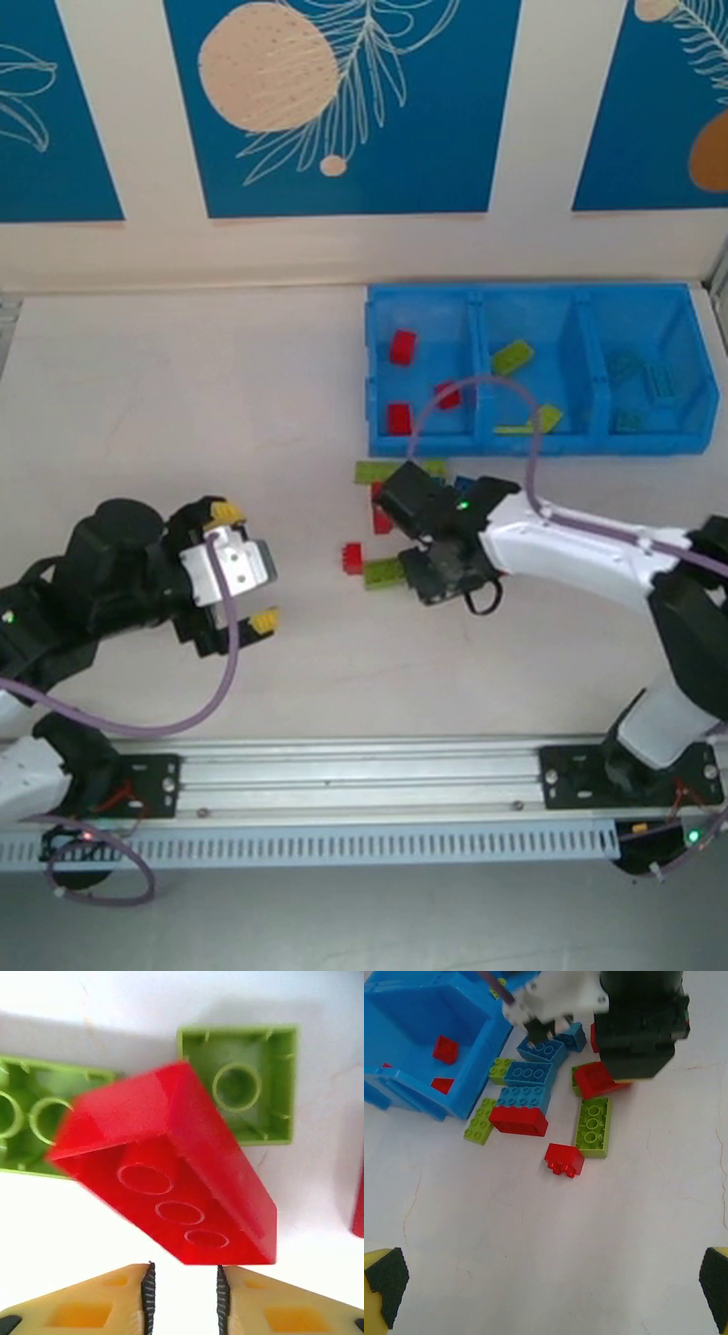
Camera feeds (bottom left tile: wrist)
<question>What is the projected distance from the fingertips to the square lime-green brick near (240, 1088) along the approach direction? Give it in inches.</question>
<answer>1.6 in</answer>
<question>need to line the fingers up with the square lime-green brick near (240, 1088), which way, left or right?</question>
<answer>right</answer>
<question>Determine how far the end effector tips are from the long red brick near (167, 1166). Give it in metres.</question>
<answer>0.045 m</answer>
